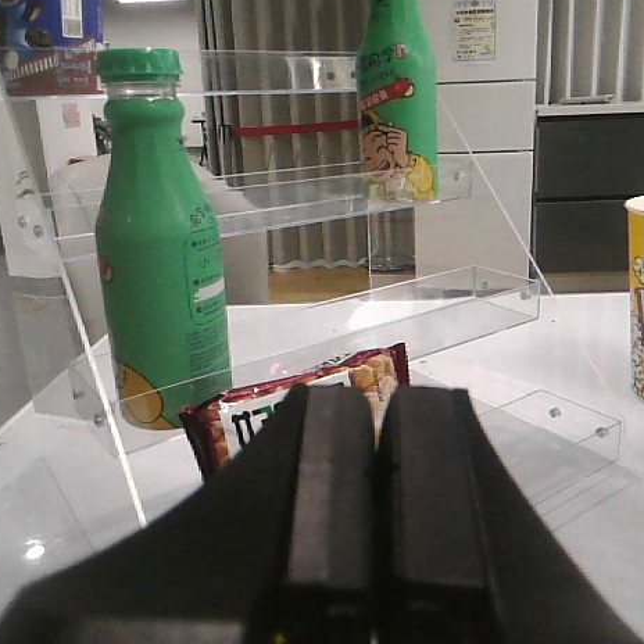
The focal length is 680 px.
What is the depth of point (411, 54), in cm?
52.4
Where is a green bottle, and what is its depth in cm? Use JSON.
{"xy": [161, 272], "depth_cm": 36.0}
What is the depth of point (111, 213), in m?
0.359
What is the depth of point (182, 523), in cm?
7.4
